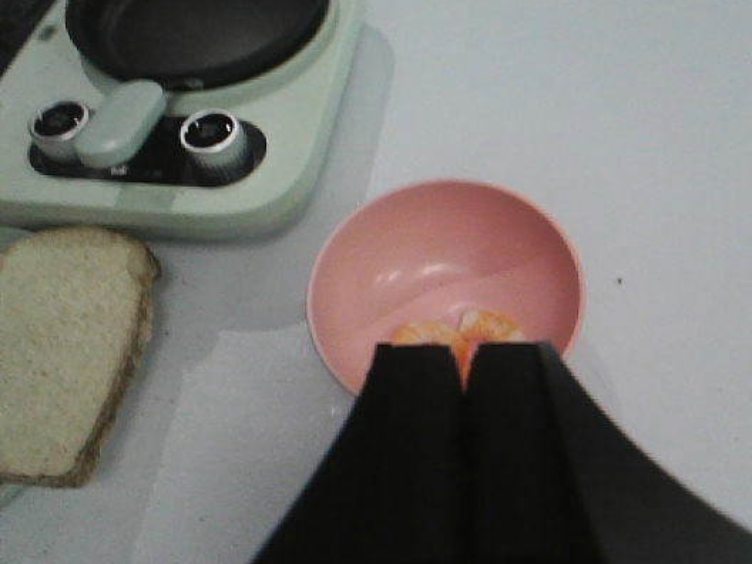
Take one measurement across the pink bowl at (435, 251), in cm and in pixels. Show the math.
Real size ≈ 13.5 cm
Edge pixels: (306, 303), (574, 252)
Size in pixels = sqrt((574 - 306)^2 + (303 - 252)^2) = 273 px
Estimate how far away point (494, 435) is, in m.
0.093
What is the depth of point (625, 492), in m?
0.078
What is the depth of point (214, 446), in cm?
36.2
